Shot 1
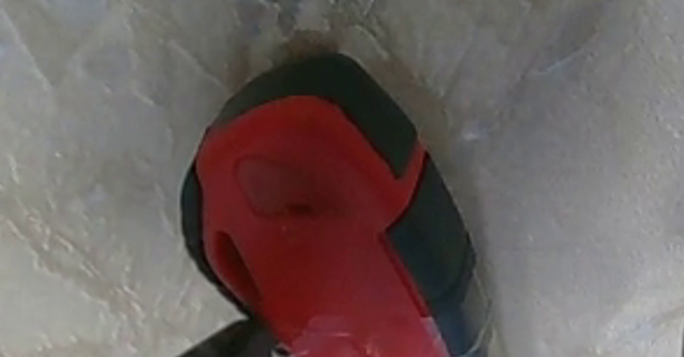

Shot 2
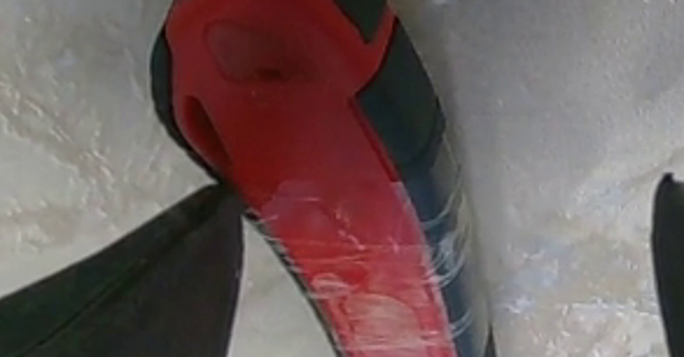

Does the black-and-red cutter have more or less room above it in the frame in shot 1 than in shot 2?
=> more
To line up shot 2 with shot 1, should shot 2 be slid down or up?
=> down
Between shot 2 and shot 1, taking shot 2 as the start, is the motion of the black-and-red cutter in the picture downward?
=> yes
